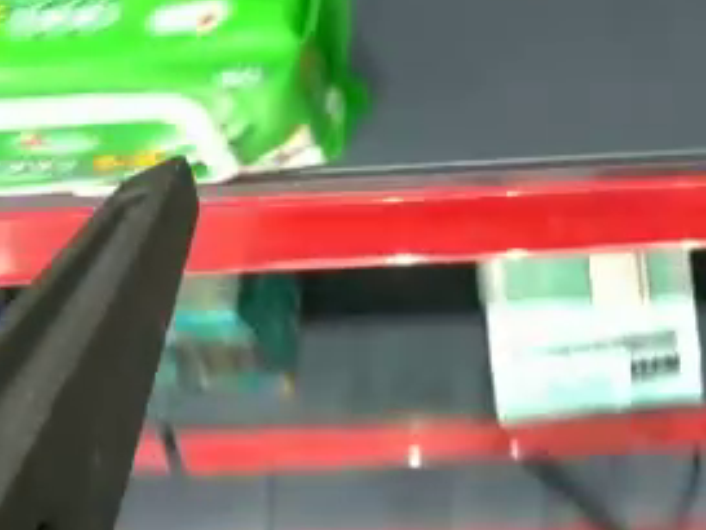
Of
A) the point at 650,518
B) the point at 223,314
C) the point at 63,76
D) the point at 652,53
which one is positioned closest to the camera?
the point at 63,76

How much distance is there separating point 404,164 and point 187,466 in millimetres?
476

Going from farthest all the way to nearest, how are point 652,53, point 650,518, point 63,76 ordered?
point 650,518, point 652,53, point 63,76

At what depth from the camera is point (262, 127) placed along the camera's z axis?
31.7 cm

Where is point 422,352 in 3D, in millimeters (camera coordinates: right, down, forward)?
(62, 75, 730)

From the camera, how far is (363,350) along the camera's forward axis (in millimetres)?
738

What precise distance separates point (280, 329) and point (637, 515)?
0.57 meters

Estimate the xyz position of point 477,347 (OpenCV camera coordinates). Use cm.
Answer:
(10.9, 7.1, 72.6)

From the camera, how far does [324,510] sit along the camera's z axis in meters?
1.04

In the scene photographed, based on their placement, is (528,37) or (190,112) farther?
(528,37)

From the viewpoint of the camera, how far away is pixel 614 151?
350 mm

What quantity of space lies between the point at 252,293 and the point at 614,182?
1.056ft

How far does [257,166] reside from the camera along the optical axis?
353mm

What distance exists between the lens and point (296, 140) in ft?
1.11

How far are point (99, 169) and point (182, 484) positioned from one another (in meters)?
0.80

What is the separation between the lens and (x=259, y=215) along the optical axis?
372 millimetres

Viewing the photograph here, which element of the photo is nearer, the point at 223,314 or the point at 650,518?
the point at 223,314

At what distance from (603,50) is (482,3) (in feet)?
0.21

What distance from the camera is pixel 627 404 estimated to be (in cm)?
67.0

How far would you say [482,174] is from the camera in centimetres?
35.4

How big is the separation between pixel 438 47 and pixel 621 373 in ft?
1.24

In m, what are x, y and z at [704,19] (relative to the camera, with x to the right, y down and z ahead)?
(0.165, -0.115, 0.375)

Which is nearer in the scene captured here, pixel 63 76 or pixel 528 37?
pixel 63 76
